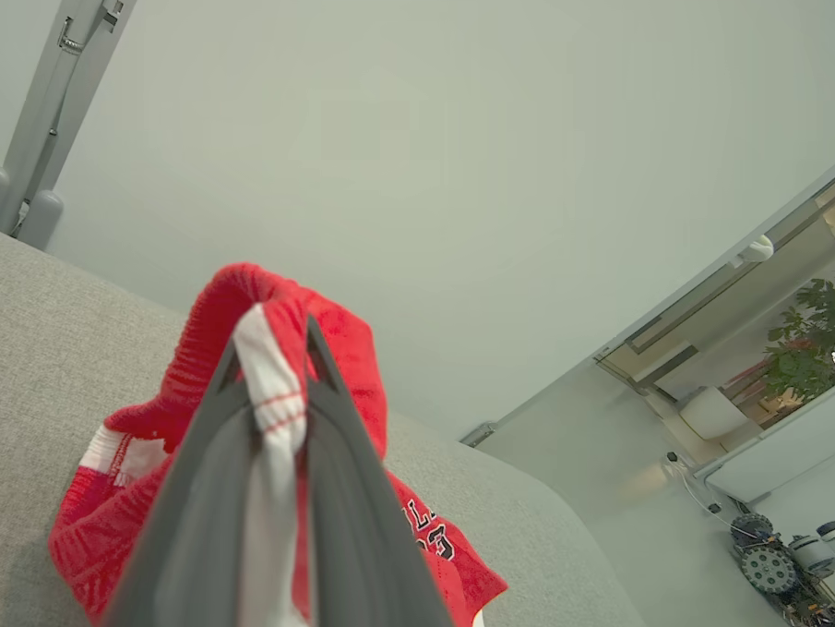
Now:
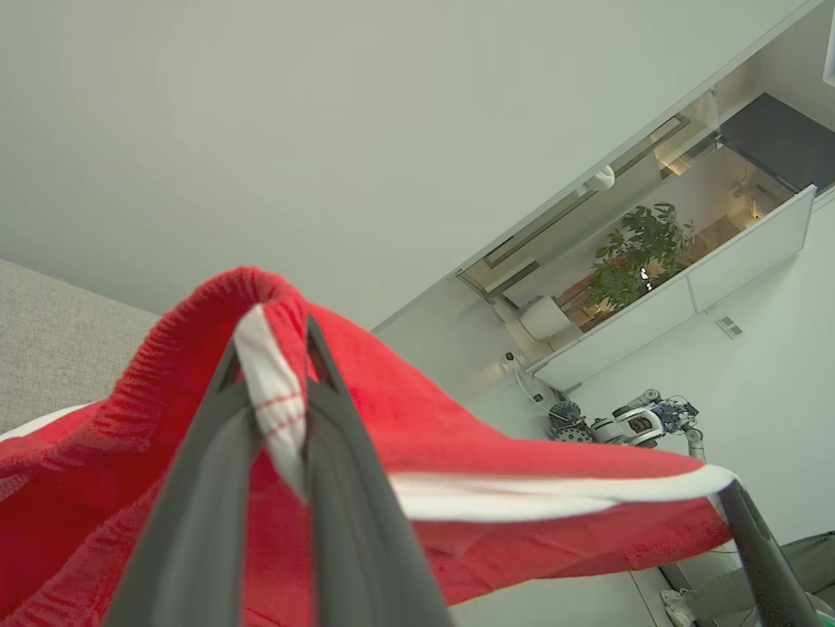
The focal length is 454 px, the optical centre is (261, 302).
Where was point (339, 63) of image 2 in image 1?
[474, 161]
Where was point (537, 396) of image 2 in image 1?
[713, 506]
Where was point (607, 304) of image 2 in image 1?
[792, 396]
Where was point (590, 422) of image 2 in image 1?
[788, 540]
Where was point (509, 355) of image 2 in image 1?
[672, 456]
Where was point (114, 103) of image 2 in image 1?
[282, 207]
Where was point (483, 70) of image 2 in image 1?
[615, 156]
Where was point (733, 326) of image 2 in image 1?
out of view
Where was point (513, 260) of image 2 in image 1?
[664, 345]
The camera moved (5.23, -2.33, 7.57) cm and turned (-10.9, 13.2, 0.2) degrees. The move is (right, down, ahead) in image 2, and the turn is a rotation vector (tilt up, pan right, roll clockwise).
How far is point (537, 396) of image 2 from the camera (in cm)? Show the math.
Same point in image 1: (713, 506)
Lens distortion: too large to triangulate
Estimated depth ≈ 337.7 cm
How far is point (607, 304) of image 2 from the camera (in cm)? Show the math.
Same point in image 1: (792, 396)
Lens distortion: too large to triangulate
Estimated depth ≈ 388.7 cm
